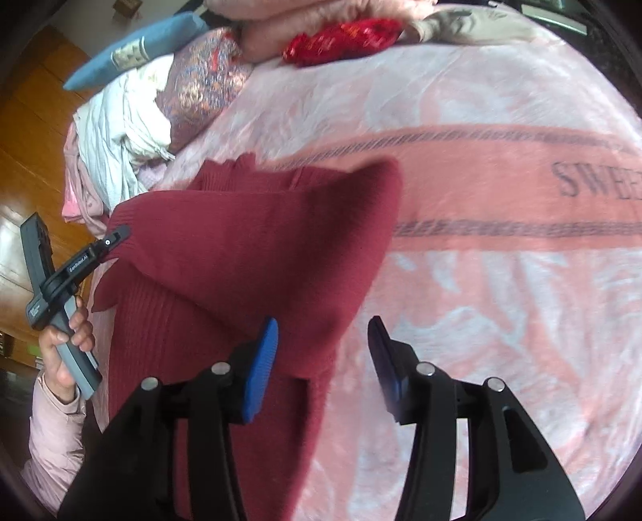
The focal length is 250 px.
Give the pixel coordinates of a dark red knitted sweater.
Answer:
[240,249]

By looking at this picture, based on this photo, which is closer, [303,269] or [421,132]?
[303,269]

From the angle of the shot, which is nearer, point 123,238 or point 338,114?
point 123,238

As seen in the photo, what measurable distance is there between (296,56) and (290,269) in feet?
1.84

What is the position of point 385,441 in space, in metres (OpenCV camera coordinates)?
(0.045, 0.126, 0.137)

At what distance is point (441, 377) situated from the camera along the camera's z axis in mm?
69

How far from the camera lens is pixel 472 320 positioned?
14.4cm

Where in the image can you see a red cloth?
[341, 36]

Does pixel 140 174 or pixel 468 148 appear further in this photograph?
pixel 140 174

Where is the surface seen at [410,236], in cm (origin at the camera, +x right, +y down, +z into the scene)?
(7.0, -2.1, 18.5)

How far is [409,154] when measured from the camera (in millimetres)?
215

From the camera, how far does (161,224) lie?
0.24 m

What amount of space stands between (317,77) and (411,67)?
0.605 feet

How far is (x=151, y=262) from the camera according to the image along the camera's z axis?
240mm

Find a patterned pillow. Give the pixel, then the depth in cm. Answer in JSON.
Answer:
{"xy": [200, 83], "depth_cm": 35.7}

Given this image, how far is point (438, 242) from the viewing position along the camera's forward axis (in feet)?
0.57

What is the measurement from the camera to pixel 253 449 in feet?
0.55

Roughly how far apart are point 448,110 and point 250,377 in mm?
303

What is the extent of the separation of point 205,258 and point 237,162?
173 millimetres

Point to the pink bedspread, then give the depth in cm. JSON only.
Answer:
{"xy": [501, 320], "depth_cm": 13.4}

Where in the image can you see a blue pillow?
(136, 43)

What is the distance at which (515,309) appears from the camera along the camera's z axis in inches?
5.16
